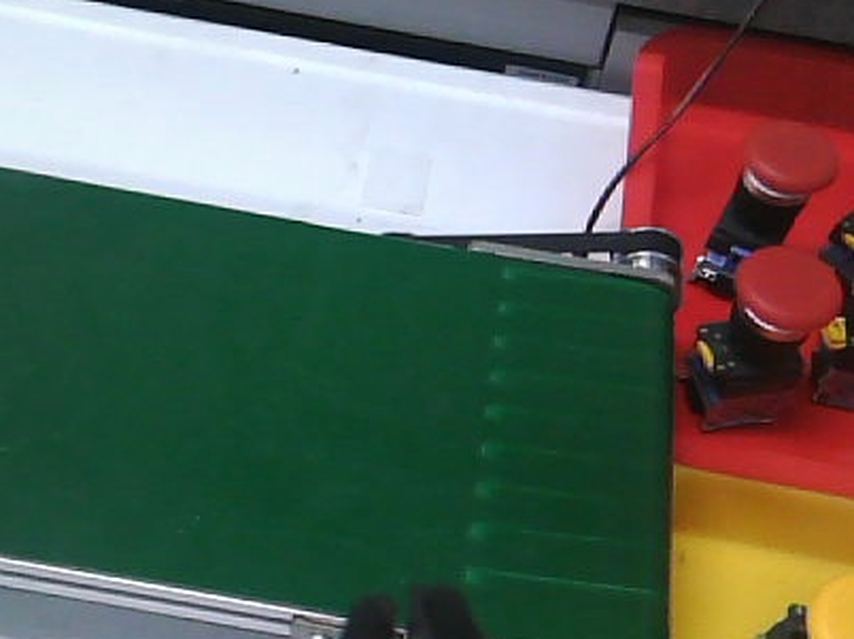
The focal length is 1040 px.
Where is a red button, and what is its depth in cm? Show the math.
Position in the image: (789, 291)
Edge pixels: (757, 253), (818, 327)
Apparent span = √((818 − 757)² + (327 − 253)²) = 96 px
Physical span ≈ 3.4 cm
Depth = focal length × physical span ÷ apparent span = 1040 × 3.4 ÷ 96 = 36.8 cm
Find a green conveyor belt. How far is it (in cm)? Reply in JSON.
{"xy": [47, 370], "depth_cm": 34.2}
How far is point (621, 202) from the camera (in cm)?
48.4
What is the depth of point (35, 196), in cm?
38.1
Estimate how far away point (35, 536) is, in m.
0.310
